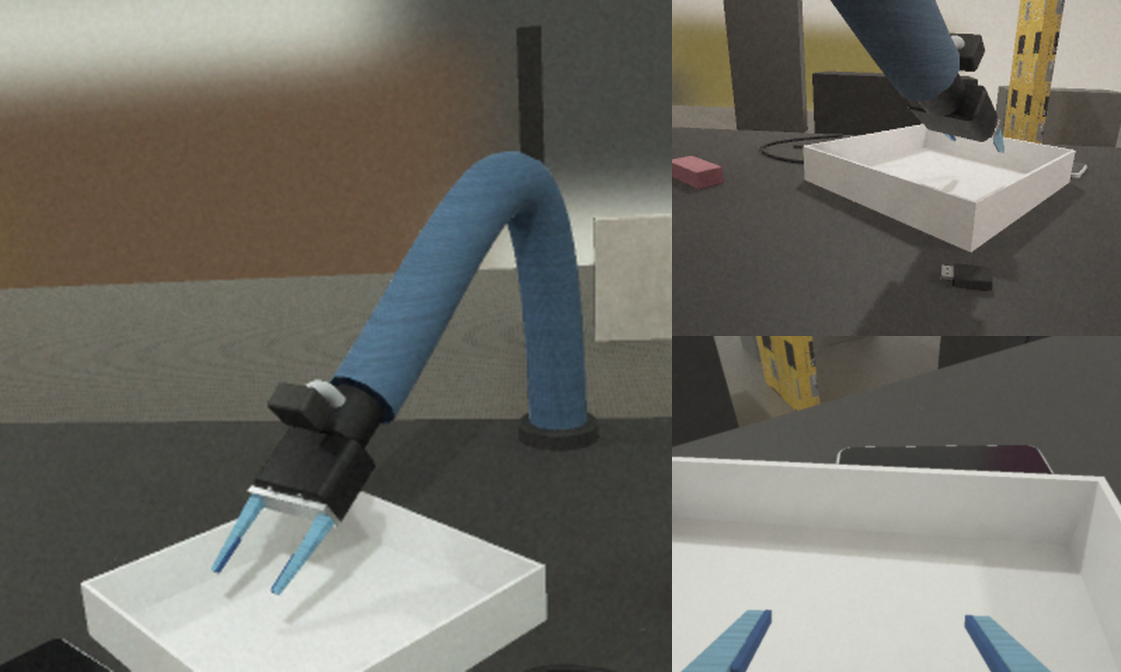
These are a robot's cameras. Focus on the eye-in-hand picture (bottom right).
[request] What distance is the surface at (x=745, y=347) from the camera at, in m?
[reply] About 2.231 m.
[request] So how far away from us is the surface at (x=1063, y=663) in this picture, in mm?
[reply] I'd estimate 161 mm.
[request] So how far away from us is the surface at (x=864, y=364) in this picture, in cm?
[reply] Maybe 209.1 cm.
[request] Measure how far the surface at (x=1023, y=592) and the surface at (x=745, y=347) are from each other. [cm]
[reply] About 249.0 cm, straight-line.
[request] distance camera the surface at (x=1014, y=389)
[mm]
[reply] The camera is 369 mm from the surface at (x=1014, y=389).
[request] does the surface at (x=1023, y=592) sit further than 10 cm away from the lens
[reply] Yep.
